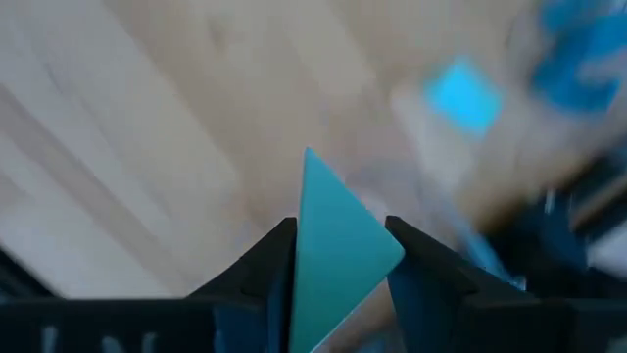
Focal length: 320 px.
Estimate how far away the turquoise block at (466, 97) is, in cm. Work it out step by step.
True size ~ 5.1 cm
Endpoints: (447, 117), (485, 78)
Size in pixels = sqrt((485 - 447)**2 + (117 - 78)**2) = 54 px
Distance from the camera = focal length * true size / size in pixels = 320 * 5.1 / 54 = 30.2 cm
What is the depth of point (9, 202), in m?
0.247
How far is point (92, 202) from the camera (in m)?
0.258
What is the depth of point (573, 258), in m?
0.284
